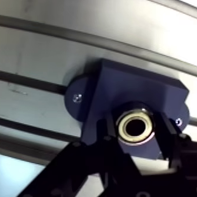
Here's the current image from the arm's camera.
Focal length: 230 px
By my estimate, the dark-blue housing at (137, 89) is 17.3 centimetres from the camera.
Going straight from the dark-blue housing at (137, 89) to the point at (75, 129) covers 7.7 centimetres.
The point at (75, 129) appears at a camera distance of 21.7 centimetres.
The estimated depth of the point at (62, 35) from the camera is 18.4 centimetres.
In the real scene, the point at (144, 16) and the point at (166, 7) are separated by 2.1 centimetres, point to point.
The point at (166, 7) has a depth from the camera of 16.8 centimetres.
The distance from the camera to the point at (144, 16) is 17.2 centimetres.
